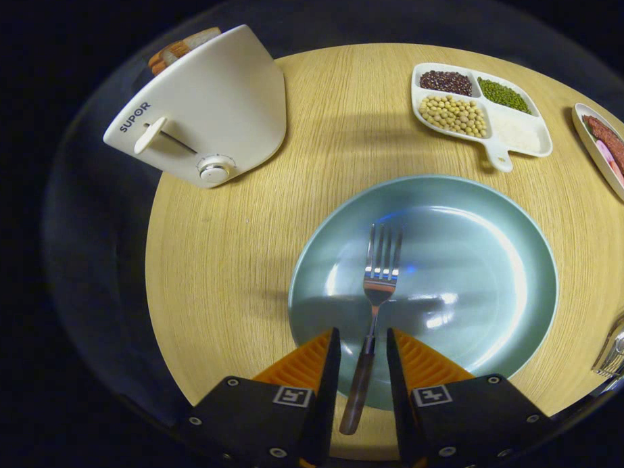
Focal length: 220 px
Input: Estimate the camera's range to the fork at column 377, row 281.
Output: Approximately 15.3 centimetres
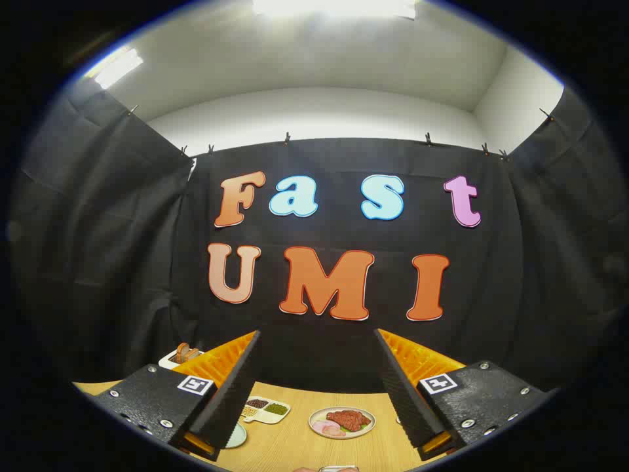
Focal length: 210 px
Input: Estimate the camera's range to the spot at column 364, row 236.
Output: Approximately 84.3 centimetres
